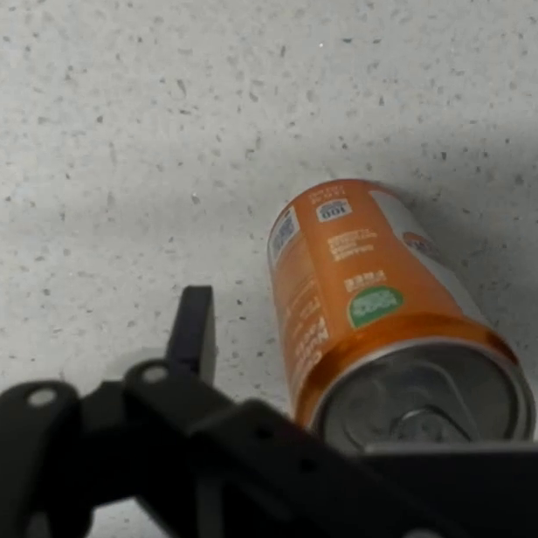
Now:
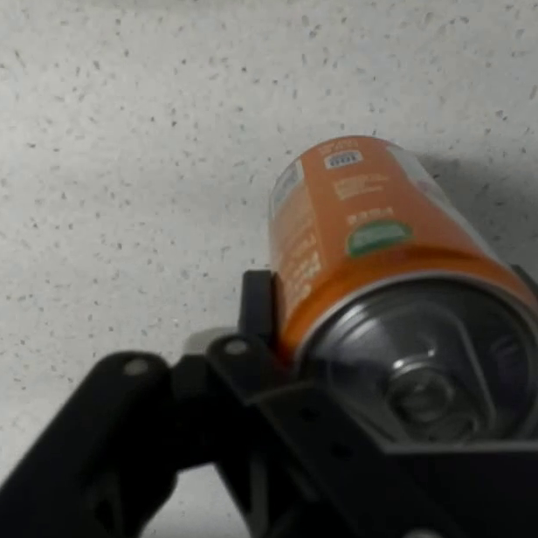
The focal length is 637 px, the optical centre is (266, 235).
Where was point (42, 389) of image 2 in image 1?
hidden
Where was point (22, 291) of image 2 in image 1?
hidden
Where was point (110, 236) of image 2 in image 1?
[433, 144]
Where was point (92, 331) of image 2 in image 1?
hidden
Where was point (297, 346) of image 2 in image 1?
moved
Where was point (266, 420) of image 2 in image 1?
on the gripper
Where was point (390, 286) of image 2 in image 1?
moved
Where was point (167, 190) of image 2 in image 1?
[506, 72]
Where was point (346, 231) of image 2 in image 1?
moved
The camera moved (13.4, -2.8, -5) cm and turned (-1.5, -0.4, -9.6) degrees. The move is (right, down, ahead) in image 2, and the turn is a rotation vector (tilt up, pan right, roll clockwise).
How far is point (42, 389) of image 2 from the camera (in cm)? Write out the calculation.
In image 1: hidden, so can't triangulate
Depth ≈ 31.6 cm
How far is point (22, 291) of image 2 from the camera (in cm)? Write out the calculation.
In image 1: hidden, so can't triangulate
Depth ≈ 29.0 cm
